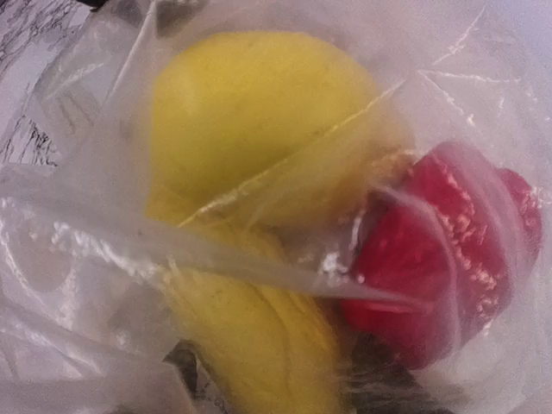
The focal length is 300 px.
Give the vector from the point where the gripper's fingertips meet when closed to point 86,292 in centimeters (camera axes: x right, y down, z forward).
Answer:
(-8.7, -1.0, 2.4)

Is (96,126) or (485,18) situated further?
(485,18)

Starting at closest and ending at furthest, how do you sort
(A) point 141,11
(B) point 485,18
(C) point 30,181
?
(C) point 30,181 < (A) point 141,11 < (B) point 485,18

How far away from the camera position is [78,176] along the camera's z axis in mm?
140

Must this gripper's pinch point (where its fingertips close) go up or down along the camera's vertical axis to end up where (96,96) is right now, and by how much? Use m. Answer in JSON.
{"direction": "up", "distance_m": 0.125}

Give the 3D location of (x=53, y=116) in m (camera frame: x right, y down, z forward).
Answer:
(-0.147, -0.060, 0.160)

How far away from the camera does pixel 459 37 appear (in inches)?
10.70

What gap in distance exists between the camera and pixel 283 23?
22.3 centimetres

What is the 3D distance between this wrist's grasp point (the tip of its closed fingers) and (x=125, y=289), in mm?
70

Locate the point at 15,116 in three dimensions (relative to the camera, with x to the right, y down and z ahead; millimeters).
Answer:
(-186, -65, 157)

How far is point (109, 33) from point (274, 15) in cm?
14.6

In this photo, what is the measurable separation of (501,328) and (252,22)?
289 millimetres

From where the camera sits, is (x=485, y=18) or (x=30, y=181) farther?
(x=485, y=18)

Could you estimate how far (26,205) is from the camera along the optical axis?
0.421 ft

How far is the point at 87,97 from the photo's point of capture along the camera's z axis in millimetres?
167

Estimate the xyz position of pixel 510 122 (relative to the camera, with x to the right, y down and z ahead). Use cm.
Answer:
(23.3, -8.0, 21.4)

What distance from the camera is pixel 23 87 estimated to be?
0.169 m

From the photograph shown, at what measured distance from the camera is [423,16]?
0.279 meters

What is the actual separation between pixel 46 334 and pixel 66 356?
1.7 centimetres

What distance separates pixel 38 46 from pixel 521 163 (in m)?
0.451

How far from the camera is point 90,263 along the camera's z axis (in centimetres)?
12.1

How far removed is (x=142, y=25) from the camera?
0.673 feet

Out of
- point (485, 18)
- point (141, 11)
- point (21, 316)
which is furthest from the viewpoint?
point (485, 18)

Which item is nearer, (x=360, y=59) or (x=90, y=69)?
(x=90, y=69)

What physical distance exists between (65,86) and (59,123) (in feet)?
0.126

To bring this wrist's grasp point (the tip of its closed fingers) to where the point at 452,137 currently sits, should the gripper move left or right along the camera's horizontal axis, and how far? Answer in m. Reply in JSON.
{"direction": "right", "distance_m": 0.135}

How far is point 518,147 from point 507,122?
0.097 ft
